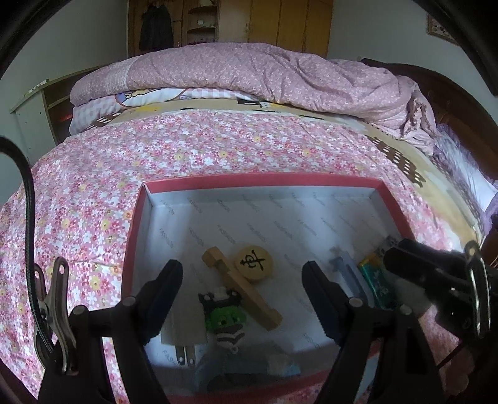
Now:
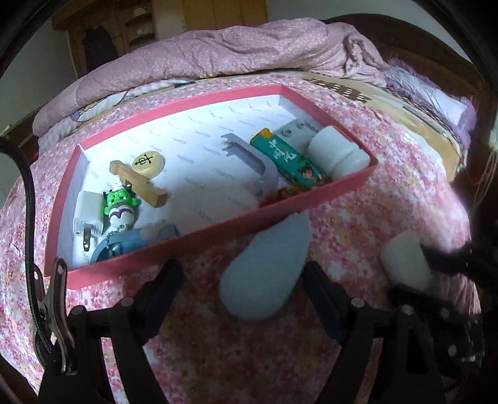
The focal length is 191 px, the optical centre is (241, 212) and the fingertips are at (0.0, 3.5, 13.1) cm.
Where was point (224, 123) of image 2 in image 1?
[326, 214]
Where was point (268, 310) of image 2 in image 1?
out of view
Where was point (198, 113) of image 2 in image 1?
[300, 191]
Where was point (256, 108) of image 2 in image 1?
[352, 197]
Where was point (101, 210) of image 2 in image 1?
[204, 326]
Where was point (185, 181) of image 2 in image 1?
[297, 302]
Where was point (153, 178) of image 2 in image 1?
[260, 286]
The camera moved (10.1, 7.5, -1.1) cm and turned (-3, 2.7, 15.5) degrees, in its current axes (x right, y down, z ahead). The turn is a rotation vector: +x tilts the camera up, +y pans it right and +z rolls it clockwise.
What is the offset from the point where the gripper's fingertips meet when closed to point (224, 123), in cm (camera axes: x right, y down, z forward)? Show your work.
Match in image 1: (326, 214)
Lens distortion: too large to triangulate
Estimated depth ≈ 20.6 cm
Right of the camera ≈ -2.0 cm
Down from the camera ≈ -10.4 cm
Offset = (right, down, depth) - fingertips = (-2.0, -10.4, 20.6) - (0.0, 3.5, 13.1) = (-2.0, -13.9, 7.5) cm
Between the fingers? no
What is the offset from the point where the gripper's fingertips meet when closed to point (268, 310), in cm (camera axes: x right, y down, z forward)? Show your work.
Match in image 1: out of view, so can't triangulate
Estimated depth ≈ 9.6 cm
Right of the camera ≈ 1.5 cm
Down from the camera ≈ 5.5 cm
Offset = (right, down, depth) - fingertips = (1.5, 5.5, 9.6) - (0.0, 3.5, 13.1) = (1.5, 2.0, -3.5) cm
Between the fingers? maybe
